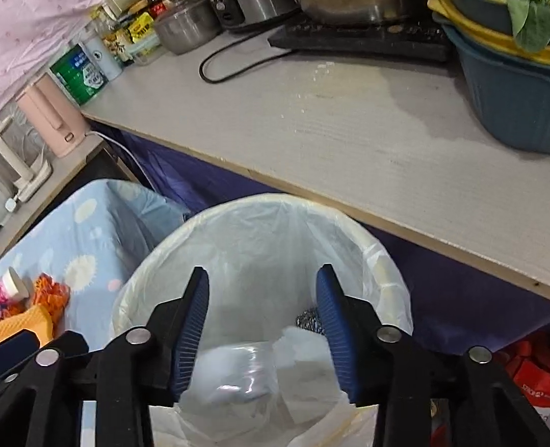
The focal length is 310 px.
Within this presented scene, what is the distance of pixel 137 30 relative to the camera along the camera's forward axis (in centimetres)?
82.9

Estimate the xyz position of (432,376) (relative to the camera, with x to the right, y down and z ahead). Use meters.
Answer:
(0.042, 0.041, 0.070)

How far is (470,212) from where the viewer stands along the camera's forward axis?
0.199 meters

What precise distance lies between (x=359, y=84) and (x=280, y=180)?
0.529 ft

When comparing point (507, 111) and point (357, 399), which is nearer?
point (357, 399)

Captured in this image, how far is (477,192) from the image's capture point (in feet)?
0.671

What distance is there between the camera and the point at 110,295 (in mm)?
335

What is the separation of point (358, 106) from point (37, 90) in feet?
2.673

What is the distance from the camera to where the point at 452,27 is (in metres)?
0.184

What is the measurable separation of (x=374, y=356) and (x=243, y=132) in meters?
0.322

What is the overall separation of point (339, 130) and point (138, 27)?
0.914 meters

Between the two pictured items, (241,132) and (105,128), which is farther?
(105,128)

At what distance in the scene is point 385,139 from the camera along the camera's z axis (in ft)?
0.891

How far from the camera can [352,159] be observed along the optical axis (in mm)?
271

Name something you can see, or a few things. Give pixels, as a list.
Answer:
- blurred clear wrapper (245, 370)

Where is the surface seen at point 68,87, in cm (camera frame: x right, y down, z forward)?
(-65.4, -41.7, 77.3)

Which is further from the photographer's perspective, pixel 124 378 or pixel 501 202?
pixel 501 202

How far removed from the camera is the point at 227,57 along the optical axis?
0.548m
